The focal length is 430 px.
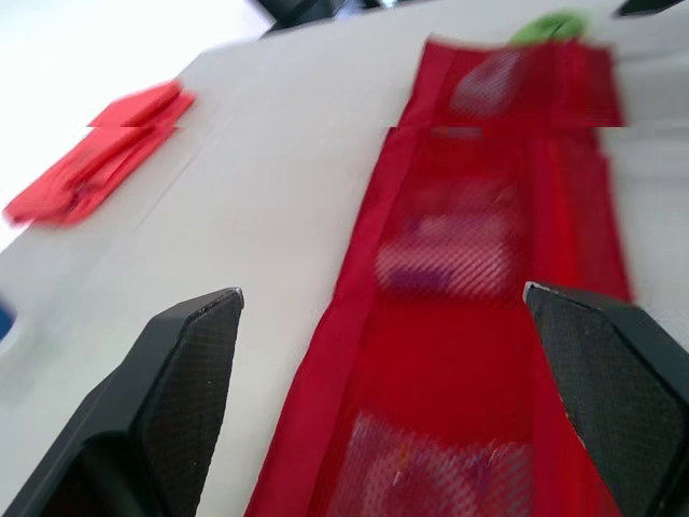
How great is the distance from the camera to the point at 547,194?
0.902 ft

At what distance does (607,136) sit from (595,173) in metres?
0.050

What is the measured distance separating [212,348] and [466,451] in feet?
0.485

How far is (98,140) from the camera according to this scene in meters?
0.570

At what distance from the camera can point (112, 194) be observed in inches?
19.81

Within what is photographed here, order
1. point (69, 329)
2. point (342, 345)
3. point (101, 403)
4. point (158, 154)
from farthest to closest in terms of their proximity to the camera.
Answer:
point (158, 154) > point (69, 329) > point (342, 345) > point (101, 403)

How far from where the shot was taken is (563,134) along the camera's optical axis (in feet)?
1.007

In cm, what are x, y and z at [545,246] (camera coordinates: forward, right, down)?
(24.7, 11.7, -0.8)

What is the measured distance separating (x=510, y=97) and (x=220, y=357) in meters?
0.340

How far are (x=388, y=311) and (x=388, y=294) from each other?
0.012 metres

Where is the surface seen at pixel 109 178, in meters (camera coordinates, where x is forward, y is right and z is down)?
(0.504, -0.284, -0.097)

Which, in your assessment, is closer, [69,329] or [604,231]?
[604,231]

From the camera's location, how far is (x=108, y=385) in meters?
0.061

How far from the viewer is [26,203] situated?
0.553 m

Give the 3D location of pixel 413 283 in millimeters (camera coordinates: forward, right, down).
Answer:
(256, 41, 15)

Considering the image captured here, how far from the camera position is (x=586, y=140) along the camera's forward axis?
0.982ft

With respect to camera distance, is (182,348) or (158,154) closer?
(182,348)

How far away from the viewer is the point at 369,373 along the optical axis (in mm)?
227

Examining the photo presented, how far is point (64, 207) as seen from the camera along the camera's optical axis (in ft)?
1.650

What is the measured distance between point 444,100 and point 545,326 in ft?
1.046

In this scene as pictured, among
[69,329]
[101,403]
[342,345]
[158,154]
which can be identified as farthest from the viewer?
[158,154]

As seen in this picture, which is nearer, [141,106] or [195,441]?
[195,441]

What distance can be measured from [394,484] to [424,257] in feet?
0.428
